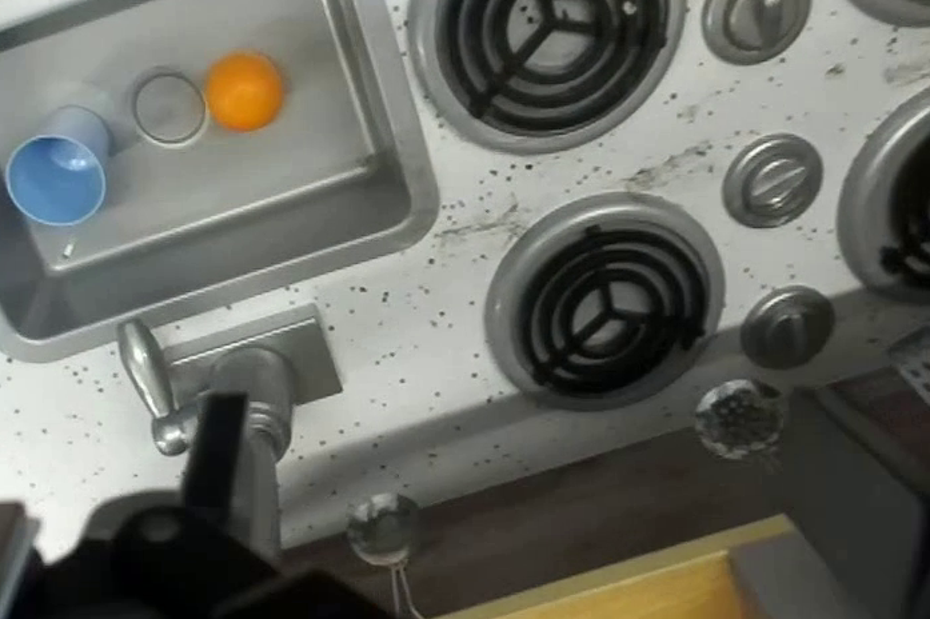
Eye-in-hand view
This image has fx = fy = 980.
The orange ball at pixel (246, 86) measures 4.1 centimetres across.
